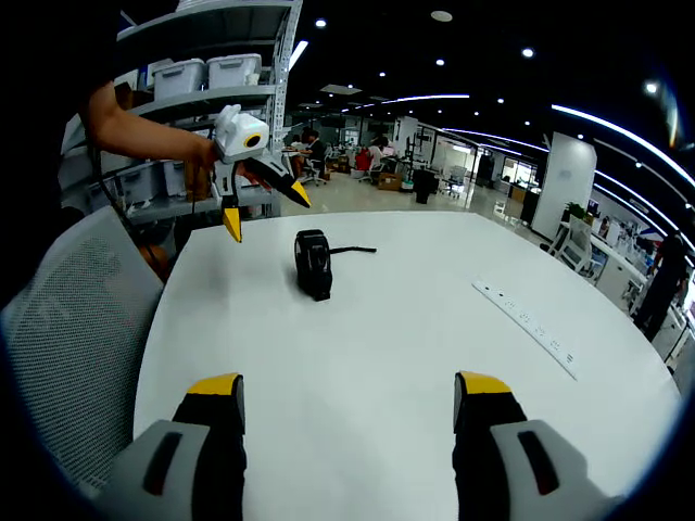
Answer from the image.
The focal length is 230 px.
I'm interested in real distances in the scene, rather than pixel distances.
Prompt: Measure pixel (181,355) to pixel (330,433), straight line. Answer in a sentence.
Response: In the real scene, pixel (181,355) and pixel (330,433) are separated by 0.202 metres, point to point.

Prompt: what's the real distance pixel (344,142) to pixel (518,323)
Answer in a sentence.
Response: Pixel (344,142) and pixel (518,323) are 6.058 metres apart.

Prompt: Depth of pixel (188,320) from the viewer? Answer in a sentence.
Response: Pixel (188,320) lies at roughly 0.265 metres from the camera.

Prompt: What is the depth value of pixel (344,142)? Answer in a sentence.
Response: From the lens, pixel (344,142) is about 5.350 metres away.

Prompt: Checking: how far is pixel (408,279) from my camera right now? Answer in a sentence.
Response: The camera sees pixel (408,279) at a depth of 0.416 metres.

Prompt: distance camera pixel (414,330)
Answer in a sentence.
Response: The range from the camera to pixel (414,330) is 0.303 metres.

